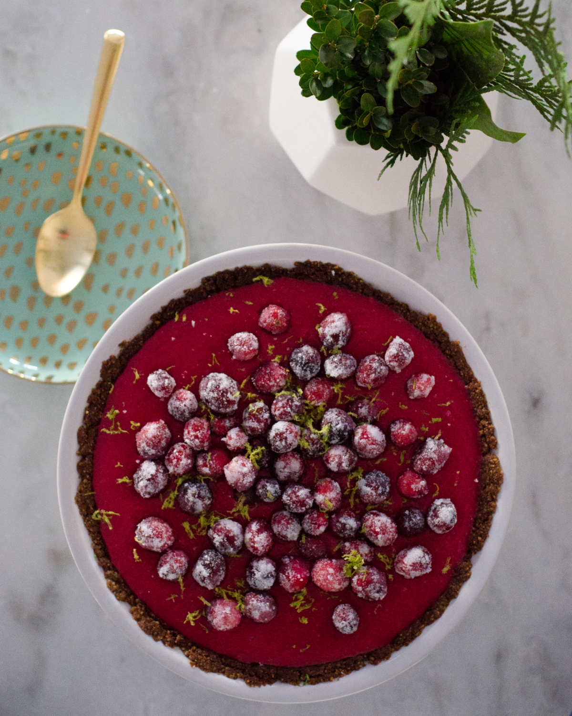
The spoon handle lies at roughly 52.0 cm from the camera.
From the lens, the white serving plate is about 50.8 cm away.
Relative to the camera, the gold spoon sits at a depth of 55.9 cm.
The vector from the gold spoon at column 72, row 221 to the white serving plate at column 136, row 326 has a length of 9.4 cm.
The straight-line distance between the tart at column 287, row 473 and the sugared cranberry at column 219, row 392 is 5.7 cm.
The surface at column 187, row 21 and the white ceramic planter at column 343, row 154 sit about 15.1 cm from each other.
